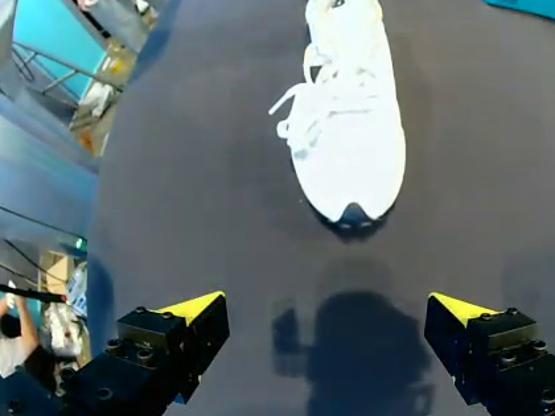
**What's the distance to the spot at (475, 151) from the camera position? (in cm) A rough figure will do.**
23 cm

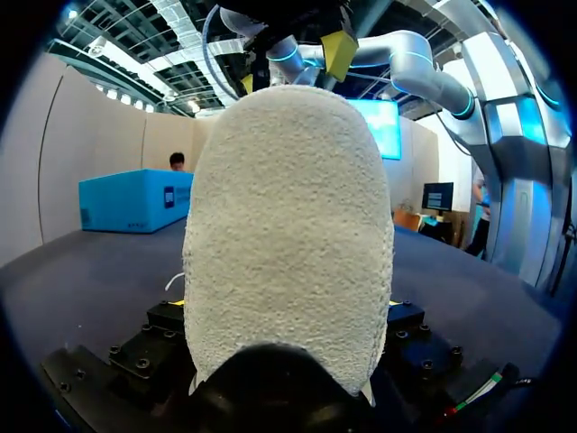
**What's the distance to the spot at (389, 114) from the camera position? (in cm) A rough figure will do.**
154 cm

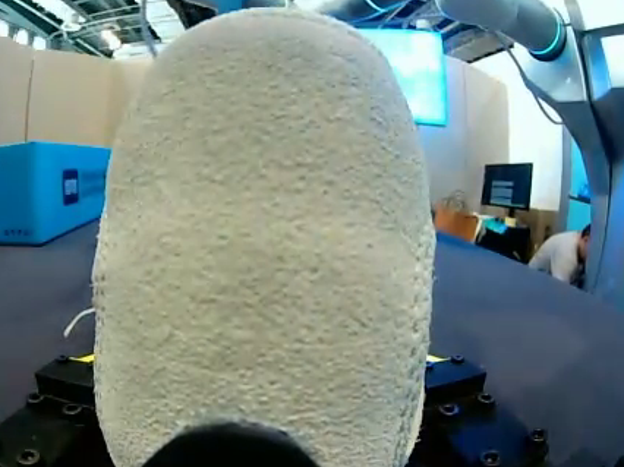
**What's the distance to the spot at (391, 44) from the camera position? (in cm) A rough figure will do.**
170 cm

